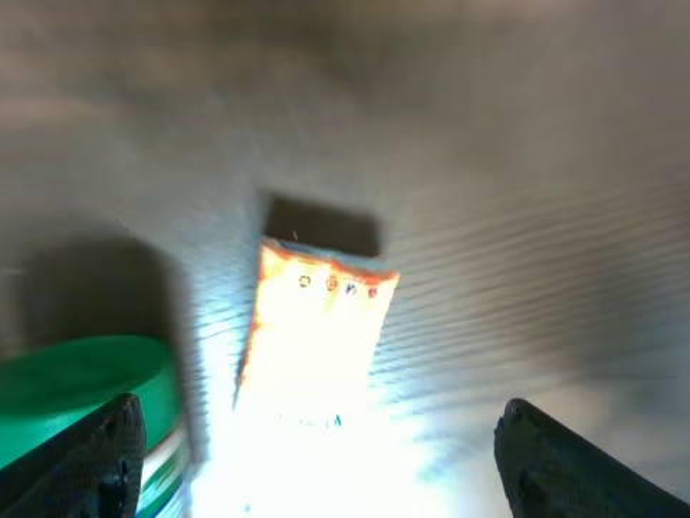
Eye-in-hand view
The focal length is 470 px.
1. In this picture, how far from the camera is pixel x=288, y=137?
Approximately 18.3 centimeters.
2. In this picture, how far from the camera is pixel x=676, y=325?
Approximately 23.0 centimeters.
3. In this picture, how far from the camera is pixel x=361, y=226?
Approximately 19.5 centimeters.
4. In this picture, how far from the camera is pixel x=278, y=209?
Approximately 18.8 centimeters.
5. In this picture, how far from the camera is pixel x=397, y=134?
Approximately 18.9 centimeters.
6. In this picture, how far from the camera is pixel x=321, y=203?
Approximately 19.0 centimeters.
